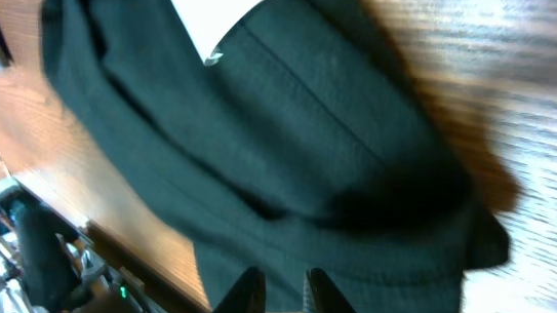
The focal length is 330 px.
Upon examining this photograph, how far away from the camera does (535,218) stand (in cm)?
10.8

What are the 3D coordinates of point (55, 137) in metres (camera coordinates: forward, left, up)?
(0.396, 0.264, 0.023)

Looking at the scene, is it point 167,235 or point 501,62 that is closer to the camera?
point 501,62

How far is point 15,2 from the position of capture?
28.7 cm

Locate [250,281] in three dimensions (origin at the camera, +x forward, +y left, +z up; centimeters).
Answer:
(8.0, 0.7, -3.0)

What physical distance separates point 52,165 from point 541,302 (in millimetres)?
545

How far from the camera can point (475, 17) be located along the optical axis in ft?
0.310

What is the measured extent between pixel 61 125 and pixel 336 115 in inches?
14.21

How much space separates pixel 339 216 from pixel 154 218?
239 mm

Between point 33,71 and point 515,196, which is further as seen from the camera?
point 33,71

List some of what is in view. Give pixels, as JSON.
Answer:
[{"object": "white label", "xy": [227, 8]}]

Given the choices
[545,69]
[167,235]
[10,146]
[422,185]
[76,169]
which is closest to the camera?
[545,69]

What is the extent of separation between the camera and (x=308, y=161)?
0.125 meters

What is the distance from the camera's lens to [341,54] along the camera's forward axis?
0.106 m

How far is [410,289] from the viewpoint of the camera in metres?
0.120

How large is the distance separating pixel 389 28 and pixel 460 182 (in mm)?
56

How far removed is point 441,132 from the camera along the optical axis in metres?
0.115

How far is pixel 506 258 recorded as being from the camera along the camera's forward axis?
4.41 inches
